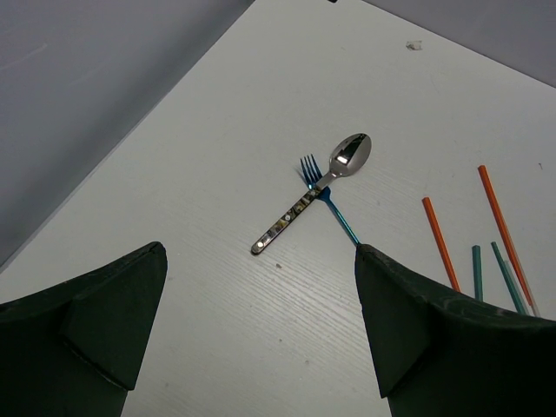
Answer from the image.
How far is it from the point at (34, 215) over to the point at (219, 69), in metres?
roughly 0.314 m
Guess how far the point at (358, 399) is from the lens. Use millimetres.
roughly 343 mm
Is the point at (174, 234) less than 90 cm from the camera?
yes
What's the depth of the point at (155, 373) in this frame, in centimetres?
roughly 33.6 cm
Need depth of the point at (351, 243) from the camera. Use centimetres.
roughly 40.9 cm
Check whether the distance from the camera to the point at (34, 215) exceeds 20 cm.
yes
